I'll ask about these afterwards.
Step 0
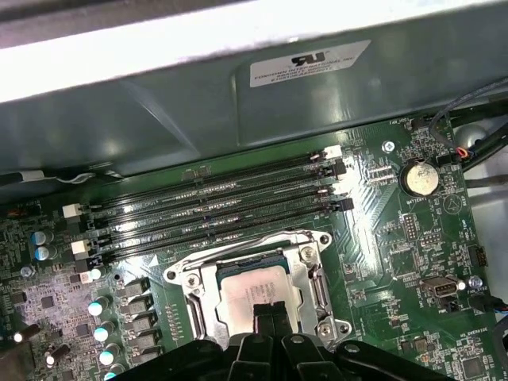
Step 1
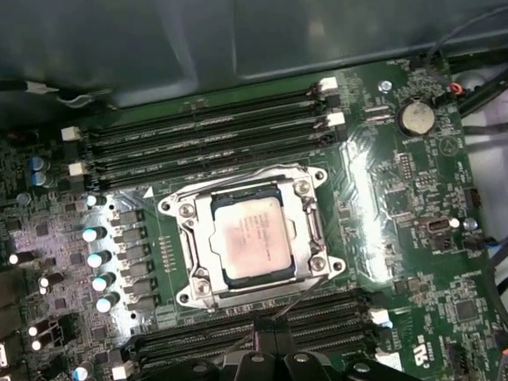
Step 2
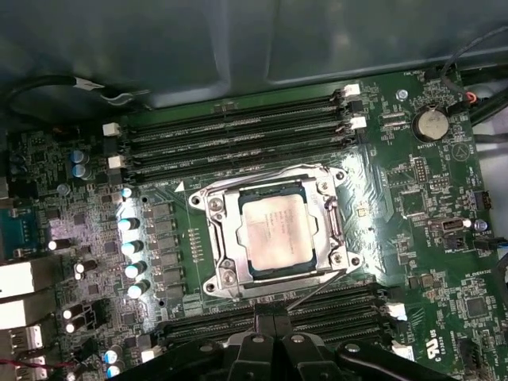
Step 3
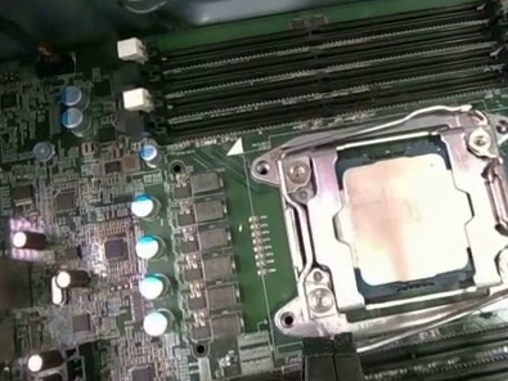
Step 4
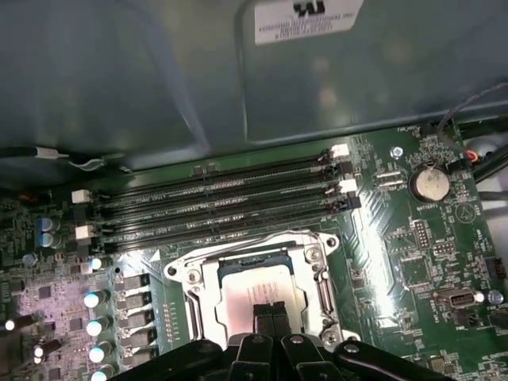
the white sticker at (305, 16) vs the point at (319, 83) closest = The white sticker at (305, 16)
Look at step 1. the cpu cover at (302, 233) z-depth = 8.0in
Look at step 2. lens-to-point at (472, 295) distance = 8.0in
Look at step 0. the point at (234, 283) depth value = 7.1in
